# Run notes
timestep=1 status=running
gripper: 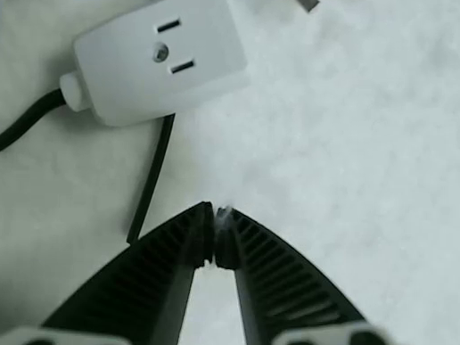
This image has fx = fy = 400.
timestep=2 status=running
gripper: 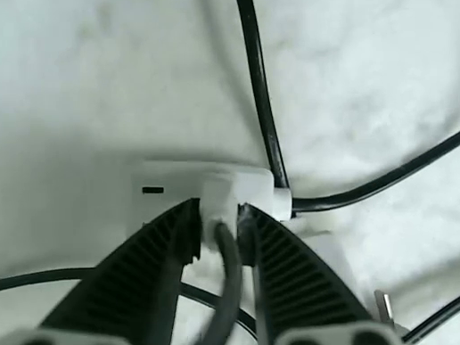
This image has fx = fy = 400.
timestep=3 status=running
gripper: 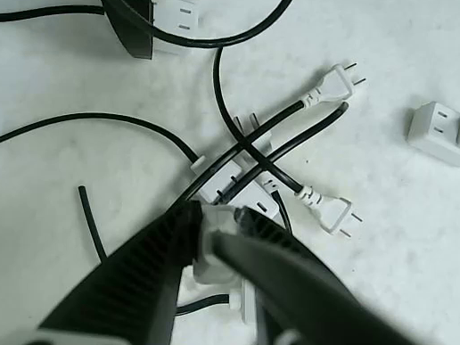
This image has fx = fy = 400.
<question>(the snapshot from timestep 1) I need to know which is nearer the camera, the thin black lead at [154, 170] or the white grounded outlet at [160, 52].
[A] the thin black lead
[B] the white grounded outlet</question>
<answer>[B]</answer>
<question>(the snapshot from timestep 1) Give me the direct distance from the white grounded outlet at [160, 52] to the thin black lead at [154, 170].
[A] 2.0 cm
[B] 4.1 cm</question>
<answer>[B]</answer>
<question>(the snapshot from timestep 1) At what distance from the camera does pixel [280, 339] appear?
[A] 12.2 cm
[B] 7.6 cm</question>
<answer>[B]</answer>
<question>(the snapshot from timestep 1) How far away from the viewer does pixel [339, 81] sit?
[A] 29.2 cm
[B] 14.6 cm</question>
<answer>[B]</answer>
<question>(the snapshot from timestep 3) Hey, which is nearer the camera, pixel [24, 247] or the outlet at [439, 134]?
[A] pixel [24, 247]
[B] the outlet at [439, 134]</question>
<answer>[A]</answer>
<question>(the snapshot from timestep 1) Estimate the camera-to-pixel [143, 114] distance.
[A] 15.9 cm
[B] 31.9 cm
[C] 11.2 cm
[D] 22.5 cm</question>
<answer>[C]</answer>
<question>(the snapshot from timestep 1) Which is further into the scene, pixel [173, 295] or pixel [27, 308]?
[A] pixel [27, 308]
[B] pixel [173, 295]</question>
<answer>[A]</answer>
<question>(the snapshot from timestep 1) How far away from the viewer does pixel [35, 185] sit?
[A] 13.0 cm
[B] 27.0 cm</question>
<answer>[A]</answer>
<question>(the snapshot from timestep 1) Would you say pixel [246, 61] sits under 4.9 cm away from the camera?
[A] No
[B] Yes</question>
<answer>[A]</answer>
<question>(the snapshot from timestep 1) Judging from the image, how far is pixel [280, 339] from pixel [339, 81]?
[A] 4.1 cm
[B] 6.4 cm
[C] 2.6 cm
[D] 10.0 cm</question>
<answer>[D]</answer>
